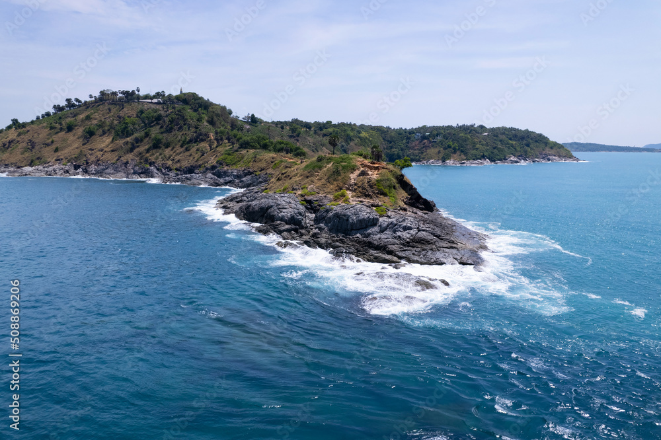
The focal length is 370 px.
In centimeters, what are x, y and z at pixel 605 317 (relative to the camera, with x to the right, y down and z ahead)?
(2644, 936, 3578)

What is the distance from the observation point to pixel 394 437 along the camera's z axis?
21.2 m

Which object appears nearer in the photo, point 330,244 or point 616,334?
point 616,334

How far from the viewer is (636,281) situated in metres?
44.2

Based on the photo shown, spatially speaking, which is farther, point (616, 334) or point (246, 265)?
point (246, 265)

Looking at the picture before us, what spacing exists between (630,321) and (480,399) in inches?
835

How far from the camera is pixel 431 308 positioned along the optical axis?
125 ft

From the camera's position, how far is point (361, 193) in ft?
231

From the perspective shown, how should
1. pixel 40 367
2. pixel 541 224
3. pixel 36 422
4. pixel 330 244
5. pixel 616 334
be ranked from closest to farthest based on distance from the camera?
pixel 36 422 → pixel 40 367 → pixel 616 334 → pixel 330 244 → pixel 541 224

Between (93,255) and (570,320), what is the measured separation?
59330 mm

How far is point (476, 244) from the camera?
57.2 meters

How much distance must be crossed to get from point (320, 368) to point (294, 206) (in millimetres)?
44385

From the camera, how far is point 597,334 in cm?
3272

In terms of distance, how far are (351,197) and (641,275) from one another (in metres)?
43.5

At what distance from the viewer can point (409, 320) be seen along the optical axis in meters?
35.4

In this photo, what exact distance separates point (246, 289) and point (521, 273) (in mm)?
34323

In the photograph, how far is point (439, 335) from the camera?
3281cm

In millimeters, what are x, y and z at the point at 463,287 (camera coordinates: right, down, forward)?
(15373, 7859, 43219)

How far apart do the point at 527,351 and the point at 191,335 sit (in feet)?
91.8

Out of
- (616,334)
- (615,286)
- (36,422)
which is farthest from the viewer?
(615,286)

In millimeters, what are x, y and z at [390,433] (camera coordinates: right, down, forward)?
(3462, 12337, 21562)

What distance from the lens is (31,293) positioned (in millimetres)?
40000
